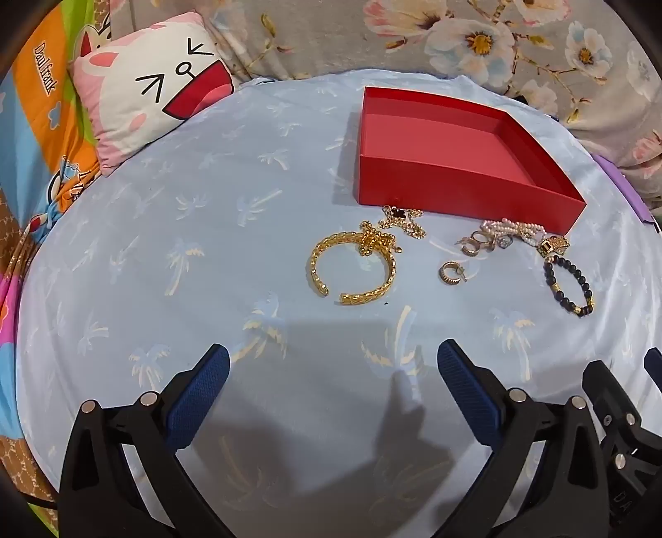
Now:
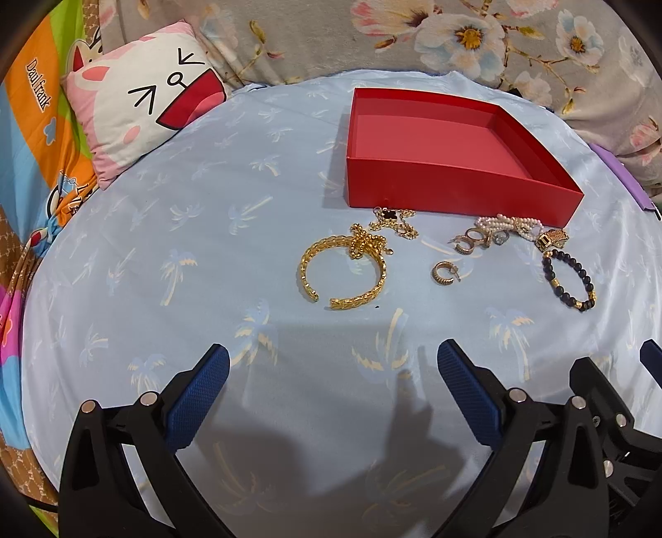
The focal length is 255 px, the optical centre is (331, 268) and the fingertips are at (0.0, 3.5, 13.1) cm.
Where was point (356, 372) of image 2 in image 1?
[365, 367]
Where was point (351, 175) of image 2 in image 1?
[362, 172]
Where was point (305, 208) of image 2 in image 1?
[315, 203]
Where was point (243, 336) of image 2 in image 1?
[252, 329]
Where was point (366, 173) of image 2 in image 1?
[376, 172]
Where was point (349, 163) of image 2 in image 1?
[360, 160]
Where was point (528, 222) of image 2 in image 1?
[531, 227]
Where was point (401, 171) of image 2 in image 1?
[413, 170]
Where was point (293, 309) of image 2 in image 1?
[302, 303]
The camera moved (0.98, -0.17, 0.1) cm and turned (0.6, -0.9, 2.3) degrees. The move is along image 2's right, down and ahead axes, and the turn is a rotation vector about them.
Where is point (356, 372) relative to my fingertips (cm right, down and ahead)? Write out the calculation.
In image 1: (365, 367)
Lens distortion: small
Without the rotation = (365, 367) rotated by (-0.6, 0.9, -2.3) degrees = (373, 369)
Parallax in x = 373 − 356 = 17 px
Pixels from centre = 373 − 331 = 42 px
Depth = (focal length × move right − pixels from centre × move ahead) / parallax = (255 × 0.98 − 42 × 0.1) / 17 = (249.9 − 4.2) / 17 = 245.7 / 17 = 14.5 cm
Right of the camera ≈ 1.5 cm
Down from the camera ≈ 6.3 cm
From the fingertips = (right, down, depth) − fingertips = (1.5, 6.3, 14.5) − (0.0, 3.5, 13.1) = (1.5, 2.8, 1.4) cm
Between the fingers? no
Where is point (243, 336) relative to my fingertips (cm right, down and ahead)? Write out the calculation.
In image 1: (252, 329)
Lens distortion: small
Without the rotation = (252, 329) rotated by (-0.6, 0.9, -2.3) degrees = (259, 335)
Parallax in x = 259 − 243 = 16 px
Pixels from centre = 259 − 331 = -72 px
Depth = (focal length × move right − pixels from centre × move ahead) / parallax = (255 × 0.98 − (-72) × 0.1) / 16 = (249.9 − (-7.2)) / 16 = 257.1 / 16 = 16.1 cm
Right of the camera ≈ -5.9 cm
Down from the camera ≈ 4.6 cm
From the fingertips = (right, down, depth) − fingertips = (-5.9, 4.6, 16.1) − (0.0, 3.5, 13.1) = (-5.9, 1.1, 3.0) cm
Between the fingers? no
